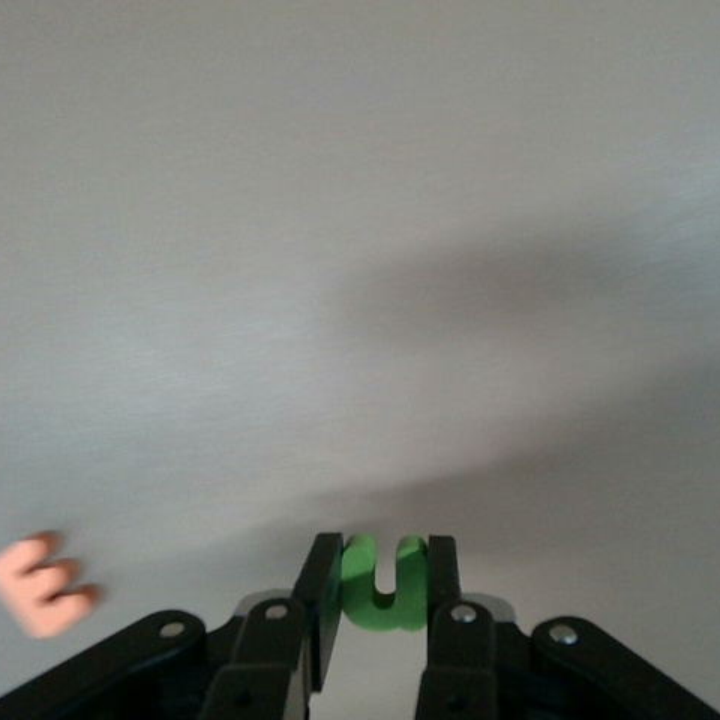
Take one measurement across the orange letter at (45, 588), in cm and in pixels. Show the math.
Real size ≈ 3.4 cm
Edges: (12, 544), (73, 626)
Size in the image = √((73 - 12)² + (626 - 544)²) = 102 px
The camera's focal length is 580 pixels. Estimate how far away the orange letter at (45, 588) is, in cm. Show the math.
Depth = focal length × real size / size in the image = 580 × 3.4 / 102 = 19.3 cm
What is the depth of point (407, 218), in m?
0.187
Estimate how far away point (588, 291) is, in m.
0.187
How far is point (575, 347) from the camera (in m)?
0.189
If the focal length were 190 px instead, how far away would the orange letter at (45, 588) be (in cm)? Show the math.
Depth = focal length × real size / size in the image = 190 × 3.4 / 102 = 6.3 cm
